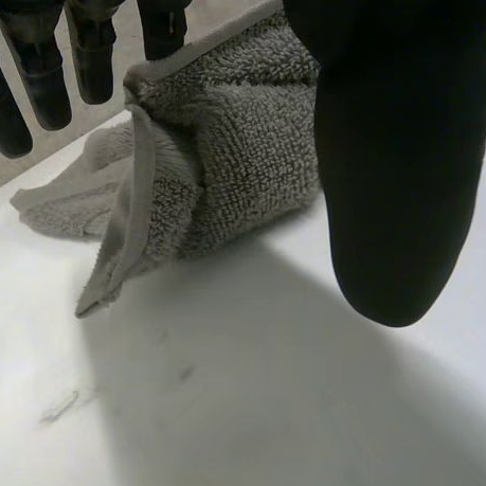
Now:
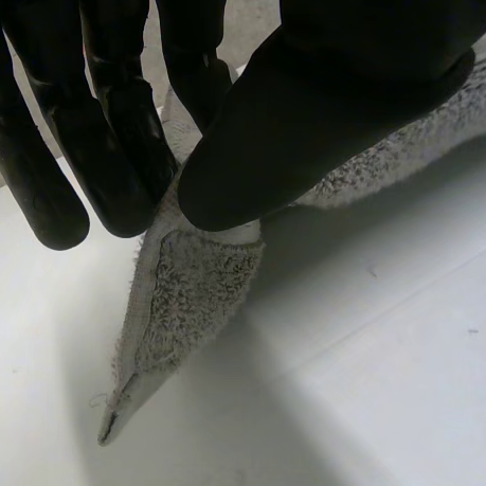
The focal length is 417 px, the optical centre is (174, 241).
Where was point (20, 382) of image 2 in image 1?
out of view
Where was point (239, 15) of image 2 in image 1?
out of view
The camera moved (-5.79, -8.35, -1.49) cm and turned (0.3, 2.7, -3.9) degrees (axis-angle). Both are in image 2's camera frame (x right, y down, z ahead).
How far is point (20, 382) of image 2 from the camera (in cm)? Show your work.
Same point in image 1: out of view, so can't triangulate
Depth ≈ 32.8 cm
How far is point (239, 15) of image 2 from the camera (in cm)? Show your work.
Same point in image 1: out of view, so can't triangulate
Depth ≈ 65.2 cm
